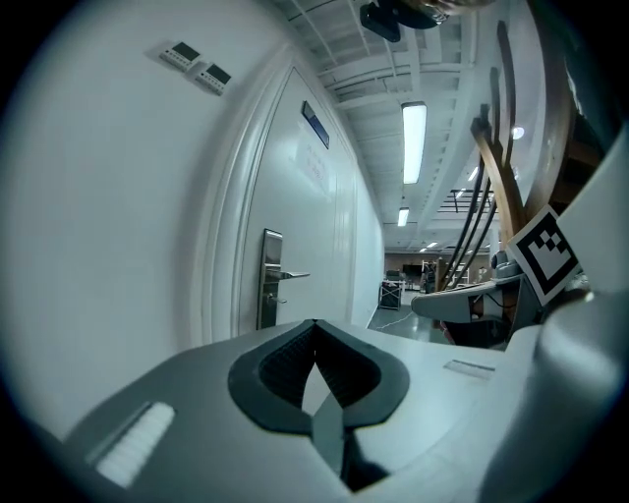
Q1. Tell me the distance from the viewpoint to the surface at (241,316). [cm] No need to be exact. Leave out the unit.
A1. 33

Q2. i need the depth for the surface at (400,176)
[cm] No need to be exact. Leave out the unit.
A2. 208

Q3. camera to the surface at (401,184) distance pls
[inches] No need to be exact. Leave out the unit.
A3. 90

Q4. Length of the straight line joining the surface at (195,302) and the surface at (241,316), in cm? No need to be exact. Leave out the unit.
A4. 13

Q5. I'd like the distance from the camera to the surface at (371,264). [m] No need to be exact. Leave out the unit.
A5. 2.14

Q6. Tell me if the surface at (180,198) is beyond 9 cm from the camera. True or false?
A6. true

